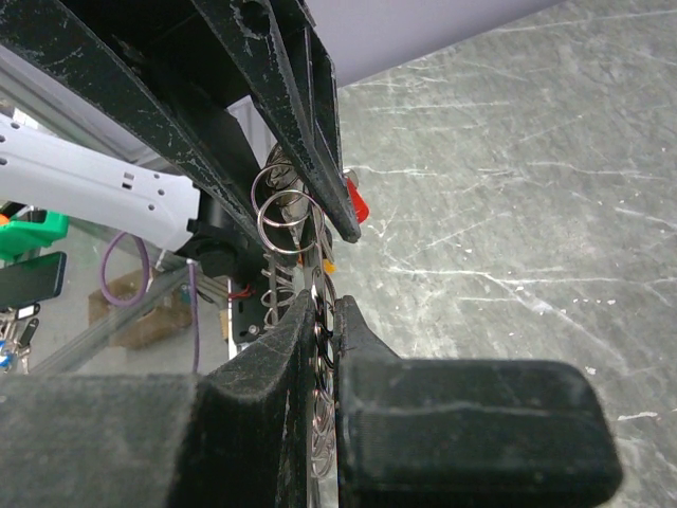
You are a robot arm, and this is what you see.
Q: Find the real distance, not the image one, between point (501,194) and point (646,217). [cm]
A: It comes to 14.3 centimeters.
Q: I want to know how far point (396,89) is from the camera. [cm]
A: I'd estimate 59.2 centimeters.
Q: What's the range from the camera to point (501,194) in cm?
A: Looks like 47.8 centimeters.
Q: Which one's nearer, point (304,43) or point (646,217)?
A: Point (304,43), I think.
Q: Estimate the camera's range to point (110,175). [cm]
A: Its depth is about 35.9 centimeters.
